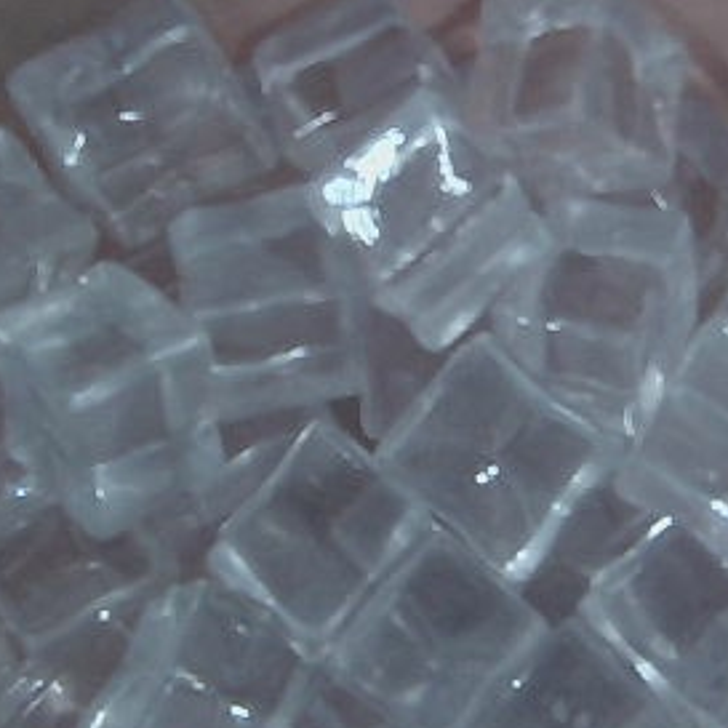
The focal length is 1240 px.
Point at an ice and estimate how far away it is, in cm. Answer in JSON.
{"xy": [140, 118], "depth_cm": 15.6}
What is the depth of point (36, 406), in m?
0.158
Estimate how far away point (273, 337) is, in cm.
16.2
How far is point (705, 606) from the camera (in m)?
0.155
